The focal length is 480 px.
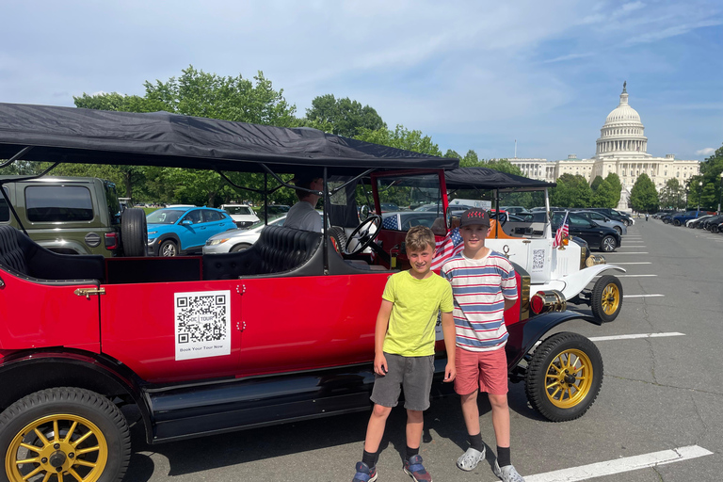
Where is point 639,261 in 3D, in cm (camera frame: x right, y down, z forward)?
(870, 63, 1494)

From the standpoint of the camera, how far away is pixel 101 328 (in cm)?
267

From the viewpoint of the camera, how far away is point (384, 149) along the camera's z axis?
12.0ft

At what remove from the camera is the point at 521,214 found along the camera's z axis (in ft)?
31.1

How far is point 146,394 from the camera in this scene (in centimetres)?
279

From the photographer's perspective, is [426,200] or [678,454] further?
[426,200]

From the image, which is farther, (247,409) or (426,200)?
(426,200)

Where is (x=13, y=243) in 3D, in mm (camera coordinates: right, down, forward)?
(-2449, 17, 3363)

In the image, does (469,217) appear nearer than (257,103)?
Yes

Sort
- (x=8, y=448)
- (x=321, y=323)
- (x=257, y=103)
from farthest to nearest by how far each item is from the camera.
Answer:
(x=257, y=103)
(x=321, y=323)
(x=8, y=448)

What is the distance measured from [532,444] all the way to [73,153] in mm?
3855

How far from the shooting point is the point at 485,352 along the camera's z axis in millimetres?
2916

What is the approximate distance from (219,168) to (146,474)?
7.93 feet

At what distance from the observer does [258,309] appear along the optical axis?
3.00 meters

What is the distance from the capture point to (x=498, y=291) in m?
2.94

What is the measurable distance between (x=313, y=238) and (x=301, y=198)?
3.10 feet

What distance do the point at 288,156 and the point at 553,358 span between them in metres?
2.42

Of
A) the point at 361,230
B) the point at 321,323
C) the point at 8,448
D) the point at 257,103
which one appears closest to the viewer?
the point at 8,448

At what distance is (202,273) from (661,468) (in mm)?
3906

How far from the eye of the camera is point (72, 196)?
7.87m

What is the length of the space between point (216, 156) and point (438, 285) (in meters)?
1.48

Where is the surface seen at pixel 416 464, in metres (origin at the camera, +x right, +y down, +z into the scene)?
(0.33, 1.34, 2.87)

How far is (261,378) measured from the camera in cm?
319
